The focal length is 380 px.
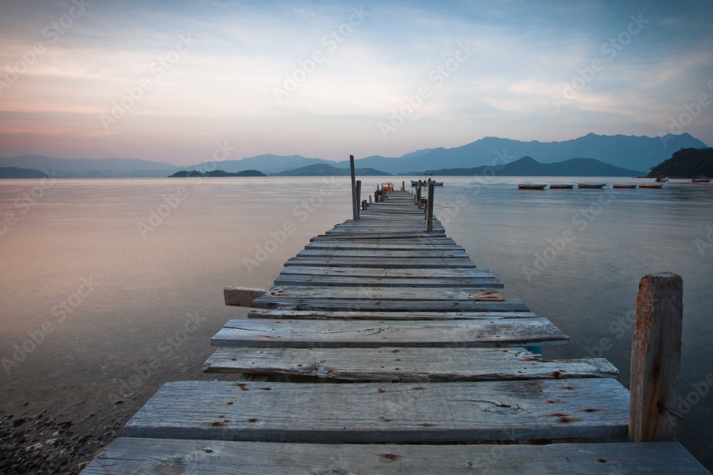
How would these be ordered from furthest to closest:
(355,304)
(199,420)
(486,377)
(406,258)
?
(406,258), (355,304), (486,377), (199,420)

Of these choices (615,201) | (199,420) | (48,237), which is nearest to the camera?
(199,420)

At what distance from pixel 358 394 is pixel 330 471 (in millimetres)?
679

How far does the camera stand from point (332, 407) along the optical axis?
8.39 feet

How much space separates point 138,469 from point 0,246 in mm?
19916

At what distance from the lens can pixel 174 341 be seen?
695cm

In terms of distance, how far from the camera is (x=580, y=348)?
6611 mm

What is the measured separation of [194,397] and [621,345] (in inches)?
279

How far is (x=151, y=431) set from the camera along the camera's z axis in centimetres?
239

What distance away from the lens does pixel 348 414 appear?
8.13 feet

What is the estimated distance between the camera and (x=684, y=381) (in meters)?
5.49

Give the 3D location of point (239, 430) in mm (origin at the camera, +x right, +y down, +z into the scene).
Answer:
(-693, 1154, 2346)

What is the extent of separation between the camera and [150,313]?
8.44 m

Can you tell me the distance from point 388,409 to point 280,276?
3813 millimetres

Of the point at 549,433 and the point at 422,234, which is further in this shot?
the point at 422,234

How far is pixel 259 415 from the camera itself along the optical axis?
247 cm

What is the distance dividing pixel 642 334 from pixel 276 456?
2077 millimetres

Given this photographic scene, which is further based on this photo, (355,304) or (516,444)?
(355,304)

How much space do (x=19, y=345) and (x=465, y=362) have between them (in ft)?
24.8

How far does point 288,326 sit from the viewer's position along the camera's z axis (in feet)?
13.0

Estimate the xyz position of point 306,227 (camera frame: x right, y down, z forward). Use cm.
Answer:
(-307, -68, 2398)

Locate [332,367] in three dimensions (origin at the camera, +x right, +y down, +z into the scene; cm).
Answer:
(-19, 105, 311)

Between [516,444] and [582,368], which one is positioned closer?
[516,444]
